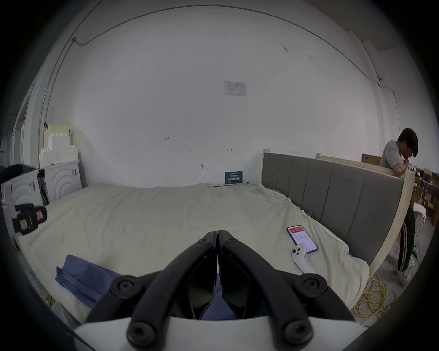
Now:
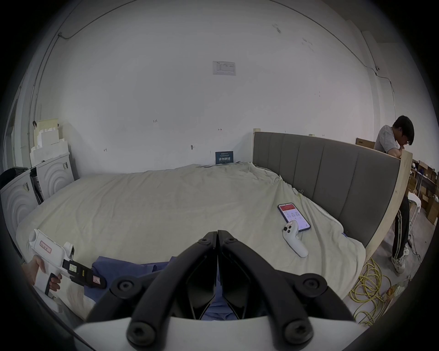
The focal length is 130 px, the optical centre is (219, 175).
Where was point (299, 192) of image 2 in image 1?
[308, 215]
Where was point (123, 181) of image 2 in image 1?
[132, 195]
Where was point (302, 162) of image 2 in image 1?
[311, 185]
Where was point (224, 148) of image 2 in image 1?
[234, 168]
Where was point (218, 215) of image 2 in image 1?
hidden
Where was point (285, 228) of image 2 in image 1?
[294, 251]
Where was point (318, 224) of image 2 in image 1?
[325, 245]
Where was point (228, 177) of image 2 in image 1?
[238, 198]
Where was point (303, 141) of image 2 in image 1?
[312, 165]
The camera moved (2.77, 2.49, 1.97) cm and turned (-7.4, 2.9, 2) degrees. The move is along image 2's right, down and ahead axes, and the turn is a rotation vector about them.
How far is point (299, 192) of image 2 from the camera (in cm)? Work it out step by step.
In image 1: (308, 215)
Lens distortion: too large to triangulate
Depth: about 54.4 cm
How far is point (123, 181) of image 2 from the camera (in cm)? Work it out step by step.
In image 1: (132, 195)
Lens distortion: too large to triangulate
Depth: about 85.1 cm
